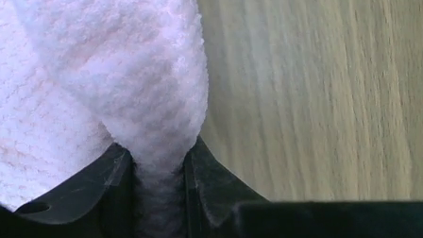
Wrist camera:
The towel near column 99, row 6: left or right of the hand?
A) right
B) left
B)
